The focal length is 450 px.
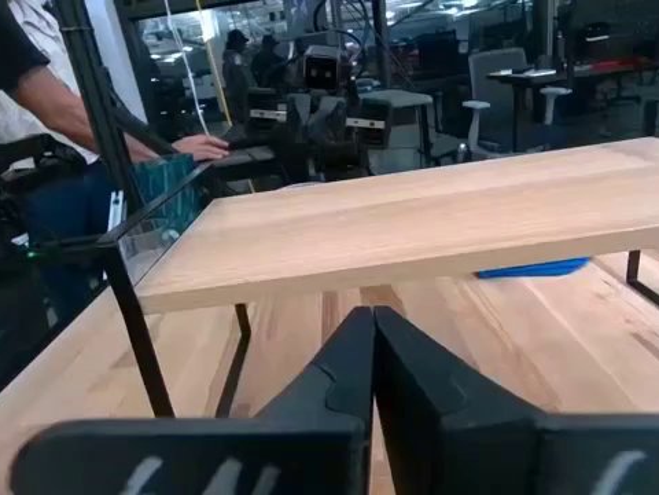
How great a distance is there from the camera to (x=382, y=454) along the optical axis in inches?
12.25

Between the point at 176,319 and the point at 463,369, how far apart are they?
1.670 ft

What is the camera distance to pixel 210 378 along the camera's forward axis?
0.411 meters

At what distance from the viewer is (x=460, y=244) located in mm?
241

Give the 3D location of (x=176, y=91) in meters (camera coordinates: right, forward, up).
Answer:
(-1.184, 3.433, 1.207)

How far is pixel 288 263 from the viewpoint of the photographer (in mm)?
248

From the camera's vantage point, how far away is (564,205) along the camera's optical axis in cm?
27.4

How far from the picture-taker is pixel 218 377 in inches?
16.37

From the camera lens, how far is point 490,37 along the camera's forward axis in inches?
133.08

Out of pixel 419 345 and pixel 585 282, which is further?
pixel 585 282

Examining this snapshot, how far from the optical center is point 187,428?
34mm

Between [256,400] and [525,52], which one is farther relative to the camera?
[525,52]

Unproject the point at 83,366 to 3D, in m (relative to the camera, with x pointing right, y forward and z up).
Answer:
(-0.257, 0.463, -0.124)

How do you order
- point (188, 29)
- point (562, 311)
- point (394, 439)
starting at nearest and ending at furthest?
point (394, 439), point (562, 311), point (188, 29)

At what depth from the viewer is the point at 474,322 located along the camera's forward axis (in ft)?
1.411

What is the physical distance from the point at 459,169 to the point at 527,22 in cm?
363.5

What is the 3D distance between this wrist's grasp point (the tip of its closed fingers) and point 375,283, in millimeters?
126

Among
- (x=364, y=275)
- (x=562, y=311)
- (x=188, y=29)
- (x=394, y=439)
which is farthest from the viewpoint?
(x=188, y=29)

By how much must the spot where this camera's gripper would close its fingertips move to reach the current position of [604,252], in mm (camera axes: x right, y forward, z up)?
(132, 120, 16)

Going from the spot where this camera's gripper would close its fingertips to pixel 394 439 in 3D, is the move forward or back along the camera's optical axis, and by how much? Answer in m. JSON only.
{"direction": "back", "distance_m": 0.030}

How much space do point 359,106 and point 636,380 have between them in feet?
1.393

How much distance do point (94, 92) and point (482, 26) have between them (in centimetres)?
338.6

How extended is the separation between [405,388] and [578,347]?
0.367 metres

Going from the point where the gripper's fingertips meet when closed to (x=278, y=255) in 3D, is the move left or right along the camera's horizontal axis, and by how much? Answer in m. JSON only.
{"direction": "left", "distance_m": 0.042}

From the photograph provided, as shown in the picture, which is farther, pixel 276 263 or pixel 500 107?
pixel 500 107

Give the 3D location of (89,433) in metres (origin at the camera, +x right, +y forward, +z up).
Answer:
(-0.018, 0.034, -0.014)

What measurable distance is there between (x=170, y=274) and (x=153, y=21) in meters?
3.715
